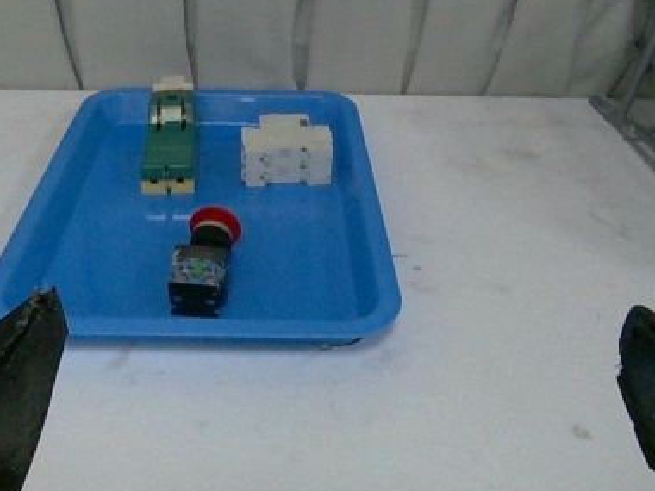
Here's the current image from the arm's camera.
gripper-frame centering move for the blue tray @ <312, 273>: 1.0 in right / 10.2 in down
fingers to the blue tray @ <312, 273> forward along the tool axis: 12.5 in
